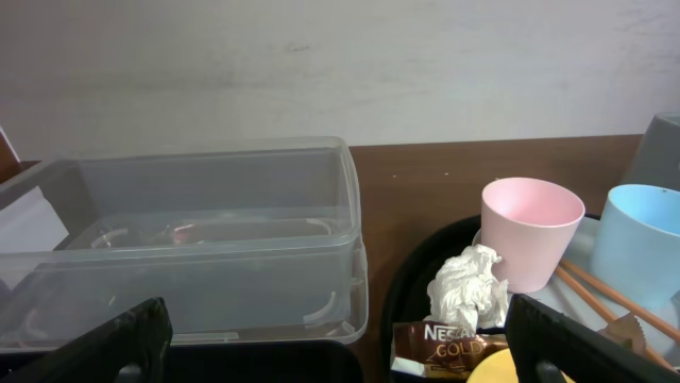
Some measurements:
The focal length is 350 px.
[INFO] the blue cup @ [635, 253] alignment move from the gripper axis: right 23.5 cm, then down 9.1 cm
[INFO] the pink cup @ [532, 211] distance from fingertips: 28.9 cm
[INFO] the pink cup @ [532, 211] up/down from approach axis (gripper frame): down 8.5 cm
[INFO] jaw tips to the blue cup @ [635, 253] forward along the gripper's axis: 15.2 cm
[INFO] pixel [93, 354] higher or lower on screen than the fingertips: lower
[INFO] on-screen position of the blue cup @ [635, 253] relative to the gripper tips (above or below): above
